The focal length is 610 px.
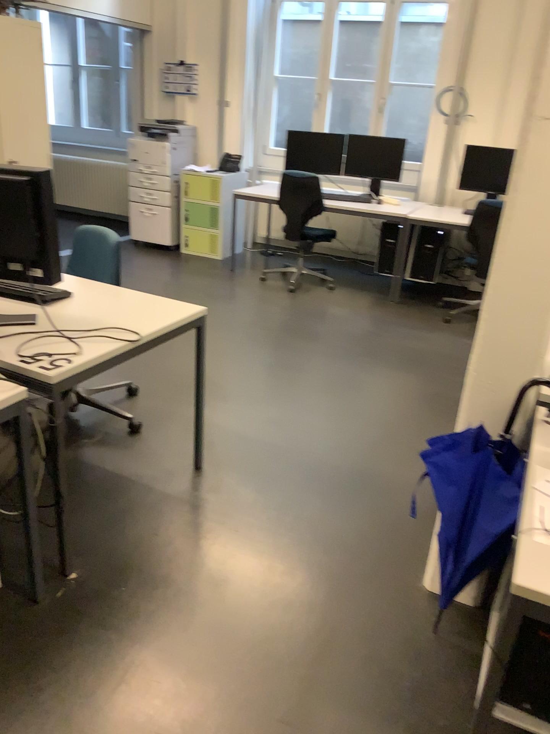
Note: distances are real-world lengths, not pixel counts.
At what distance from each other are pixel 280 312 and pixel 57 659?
3.29 m

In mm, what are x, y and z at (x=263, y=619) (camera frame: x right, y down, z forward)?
(-32, 808, 1895)

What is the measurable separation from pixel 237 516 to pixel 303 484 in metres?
0.36

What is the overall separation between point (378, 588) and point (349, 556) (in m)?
0.17

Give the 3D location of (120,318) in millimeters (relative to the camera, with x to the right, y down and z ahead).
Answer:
(-554, -147, 2201)

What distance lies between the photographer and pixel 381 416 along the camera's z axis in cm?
320

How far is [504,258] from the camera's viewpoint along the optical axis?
1.60 m

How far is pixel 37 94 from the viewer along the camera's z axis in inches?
171

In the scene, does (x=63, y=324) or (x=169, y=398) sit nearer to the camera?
(x=63, y=324)

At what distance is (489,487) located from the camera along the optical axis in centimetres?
164

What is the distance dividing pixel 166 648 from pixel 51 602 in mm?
409

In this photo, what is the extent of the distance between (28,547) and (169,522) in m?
0.58

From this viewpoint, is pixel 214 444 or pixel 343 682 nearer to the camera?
pixel 343 682

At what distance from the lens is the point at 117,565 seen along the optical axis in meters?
2.06

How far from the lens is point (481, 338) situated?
67.8 inches

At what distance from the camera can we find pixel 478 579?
6.15ft

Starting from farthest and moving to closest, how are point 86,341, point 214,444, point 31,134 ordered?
point 31,134 > point 214,444 > point 86,341

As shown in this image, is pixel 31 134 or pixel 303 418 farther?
pixel 31 134

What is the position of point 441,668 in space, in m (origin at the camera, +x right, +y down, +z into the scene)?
(0.49, 0.90, 1.78)

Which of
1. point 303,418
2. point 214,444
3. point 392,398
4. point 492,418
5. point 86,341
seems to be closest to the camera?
point 492,418

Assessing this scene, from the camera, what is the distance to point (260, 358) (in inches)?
151

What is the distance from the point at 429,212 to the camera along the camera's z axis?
4848 mm

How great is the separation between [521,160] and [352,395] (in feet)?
6.61
